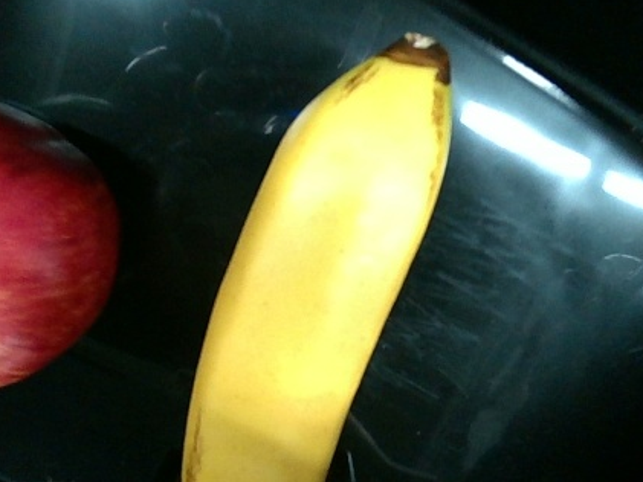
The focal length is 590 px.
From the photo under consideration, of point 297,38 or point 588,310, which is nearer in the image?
point 297,38

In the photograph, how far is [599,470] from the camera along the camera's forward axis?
20.7 centimetres

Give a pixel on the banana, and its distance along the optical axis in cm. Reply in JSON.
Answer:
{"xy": [310, 368], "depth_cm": 11.9}

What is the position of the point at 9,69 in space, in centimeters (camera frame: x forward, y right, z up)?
(17.3, -9.2, 5.1)

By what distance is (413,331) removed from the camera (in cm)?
19.4

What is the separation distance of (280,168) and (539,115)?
94mm

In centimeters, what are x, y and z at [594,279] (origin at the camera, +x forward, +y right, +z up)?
(19.0, 8.6, -1.3)

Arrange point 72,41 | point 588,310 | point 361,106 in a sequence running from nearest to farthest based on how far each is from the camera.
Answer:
point 361,106 → point 72,41 → point 588,310

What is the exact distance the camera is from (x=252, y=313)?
0.389ft

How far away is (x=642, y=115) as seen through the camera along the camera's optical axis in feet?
0.583

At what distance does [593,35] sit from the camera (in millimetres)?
172

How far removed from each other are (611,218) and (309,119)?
0.372 ft

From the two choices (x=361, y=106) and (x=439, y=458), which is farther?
(x=439, y=458)

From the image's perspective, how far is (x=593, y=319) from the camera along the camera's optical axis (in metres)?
0.193

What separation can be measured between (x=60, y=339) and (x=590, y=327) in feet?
0.525

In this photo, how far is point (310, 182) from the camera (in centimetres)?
11.4

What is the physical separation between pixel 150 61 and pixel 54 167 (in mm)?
54

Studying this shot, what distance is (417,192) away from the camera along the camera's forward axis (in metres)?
0.115
